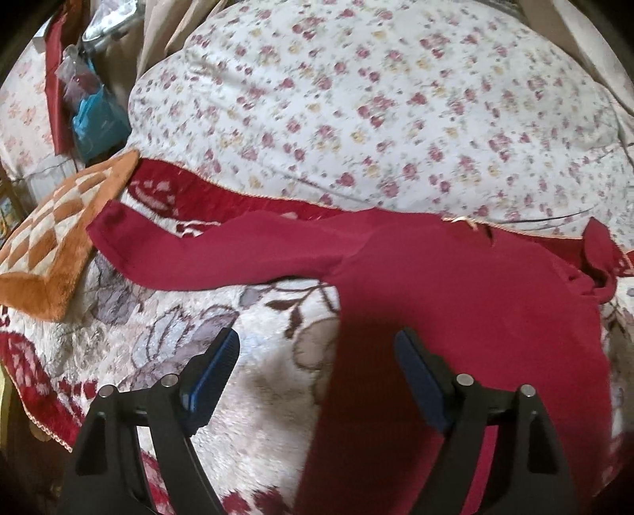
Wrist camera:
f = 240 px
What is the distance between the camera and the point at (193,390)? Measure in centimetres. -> 6.6 centimetres.
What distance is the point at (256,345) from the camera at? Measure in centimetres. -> 20.3 centimetres.
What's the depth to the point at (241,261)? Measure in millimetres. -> 269 millimetres.
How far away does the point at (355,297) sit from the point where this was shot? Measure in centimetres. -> 22.0 centimetres.
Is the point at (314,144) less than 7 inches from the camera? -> No.
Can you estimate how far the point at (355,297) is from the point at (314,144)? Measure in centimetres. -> 30.2 centimetres.
